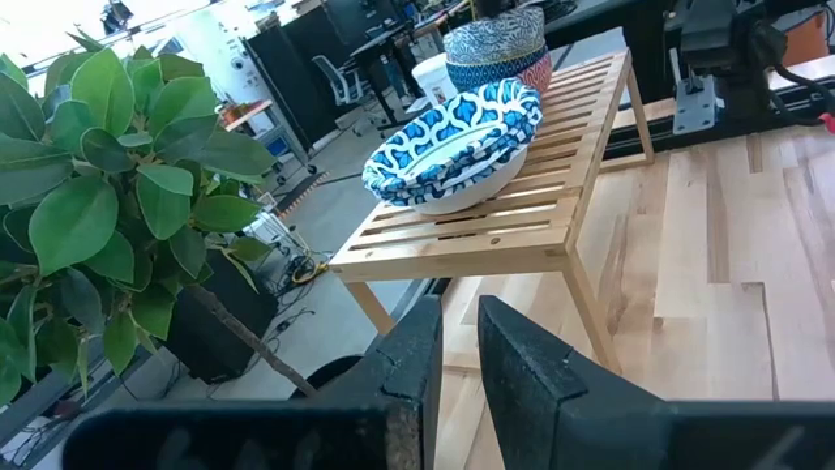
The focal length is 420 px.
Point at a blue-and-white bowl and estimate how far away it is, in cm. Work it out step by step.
Pixel: (483, 148)
Opposite edges: (374, 195), (541, 112)
Span in the image = sqrt((541 - 374)^2 + (195 - 112)^2) = 186 px
Physical span ≈ 16.0 cm
Distance from the camera = focal length * physical span / span in the image = 420 * 16.0 / 186 = 36.1 cm
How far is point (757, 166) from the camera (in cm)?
50.4
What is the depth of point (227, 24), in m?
5.160
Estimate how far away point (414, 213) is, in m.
0.445
